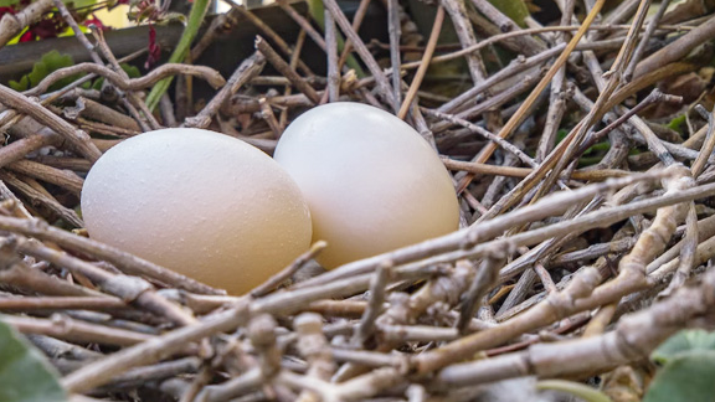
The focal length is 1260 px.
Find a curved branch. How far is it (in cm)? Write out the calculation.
Pixel: (127, 82)
Edges: (25, 92), (219, 75)
Size in pixels = √((219 − 25)² + (92 − 75)²) = 195 px
Real size ≈ 3.9 cm
Depth = focal length × real size / size in pixels = 1260 × 3.9 / 195 = 25.2 cm
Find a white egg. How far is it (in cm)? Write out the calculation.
Pixel: (197, 206)
Edges: (86, 179), (309, 236)
Size in pixels = √((309 − 86)² + (236 − 179)²) = 230 px
Real size ≈ 3.8 cm
Depth = focal length × real size / size in pixels = 1260 × 3.8 / 230 = 20.8 cm
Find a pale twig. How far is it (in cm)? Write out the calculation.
Pixel: (422, 63)
Edges: (402, 119), (443, 9)
Size in pixels = √((443 − 402)² + (119 − 9)²) = 117 px
Real size ≈ 2.4 cm
Depth = focal length × real size / size in pixels = 1260 × 2.4 / 117 = 25.8 cm
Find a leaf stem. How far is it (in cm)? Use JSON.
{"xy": [188, 31], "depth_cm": 27.8}
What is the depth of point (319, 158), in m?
0.22
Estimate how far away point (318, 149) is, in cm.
22.5
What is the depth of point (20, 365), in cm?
15.2
